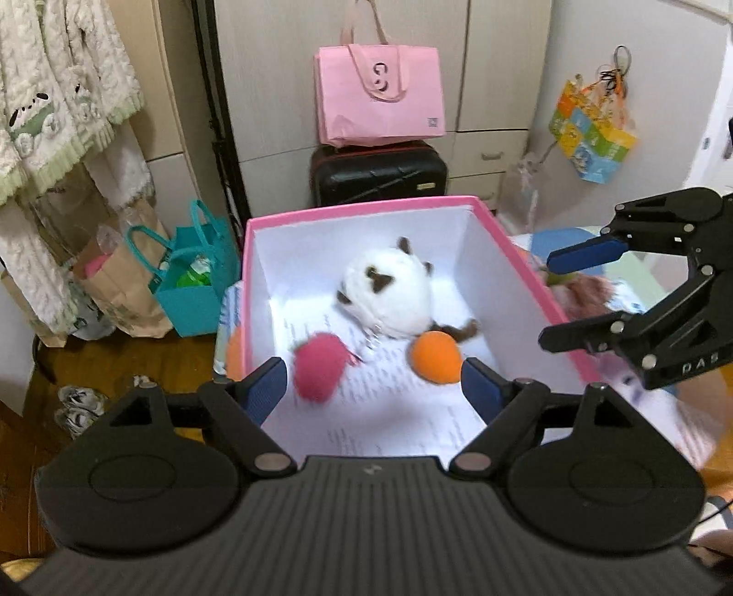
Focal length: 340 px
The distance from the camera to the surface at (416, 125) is 80.4 cm.
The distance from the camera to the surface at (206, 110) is 95.1 cm.
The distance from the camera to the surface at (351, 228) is 28.8 cm.
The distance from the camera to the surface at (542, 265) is 38.6 cm.
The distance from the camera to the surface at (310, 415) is 26.1 cm.
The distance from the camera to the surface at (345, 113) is 75.3 cm.
